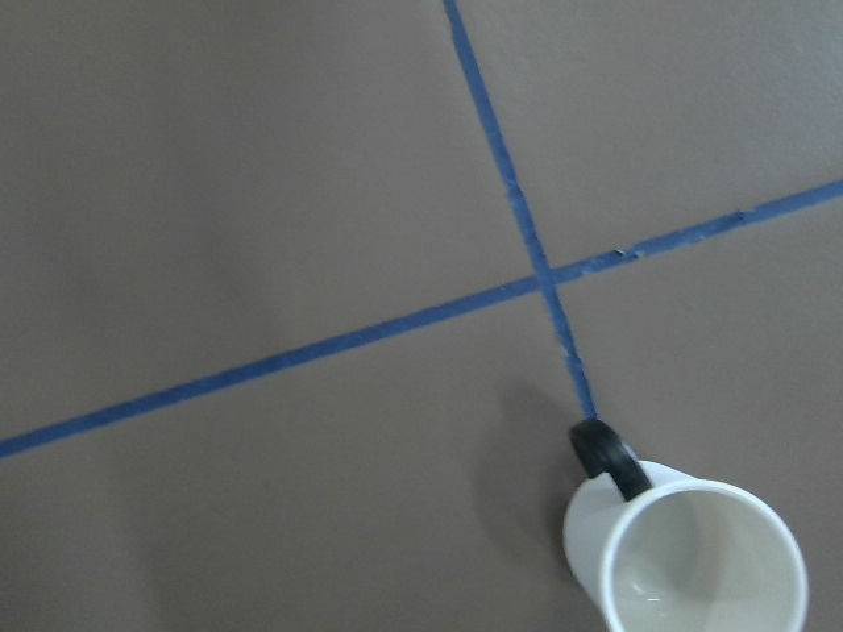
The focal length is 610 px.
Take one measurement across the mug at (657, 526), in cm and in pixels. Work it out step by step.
True size: about 11.1 cm
Edges: (564, 526), (785, 526)
Size in pixels = 785 - 564 = 221 px
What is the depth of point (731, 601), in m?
0.342
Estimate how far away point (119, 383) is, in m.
0.365
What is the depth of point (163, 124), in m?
0.372
